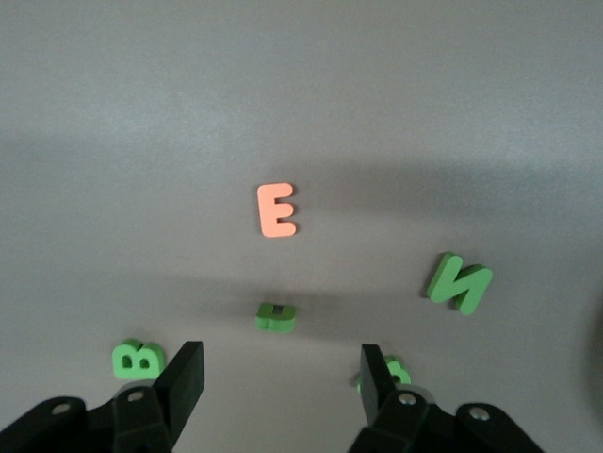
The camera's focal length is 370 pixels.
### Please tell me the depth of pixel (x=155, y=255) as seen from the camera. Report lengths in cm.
23.2 centimetres.

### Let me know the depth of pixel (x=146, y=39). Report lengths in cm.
20.6 centimetres.

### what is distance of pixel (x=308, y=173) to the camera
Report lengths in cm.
21.9 centimetres.

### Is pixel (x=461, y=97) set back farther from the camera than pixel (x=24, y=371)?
No.

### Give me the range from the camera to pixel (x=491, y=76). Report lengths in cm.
20.6 centimetres.

